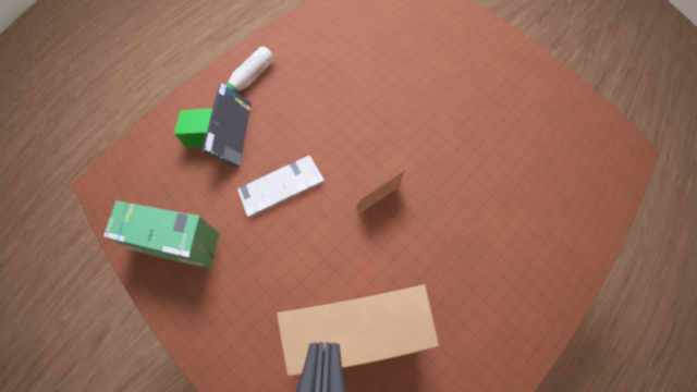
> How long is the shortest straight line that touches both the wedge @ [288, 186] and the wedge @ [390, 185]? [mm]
Around 71 mm
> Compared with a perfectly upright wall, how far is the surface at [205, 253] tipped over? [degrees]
Around 0°
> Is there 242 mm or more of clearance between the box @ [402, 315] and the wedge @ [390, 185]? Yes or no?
No
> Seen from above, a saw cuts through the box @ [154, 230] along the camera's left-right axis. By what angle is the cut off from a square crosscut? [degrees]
Around 80°
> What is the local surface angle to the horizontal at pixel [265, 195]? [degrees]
Around 11°
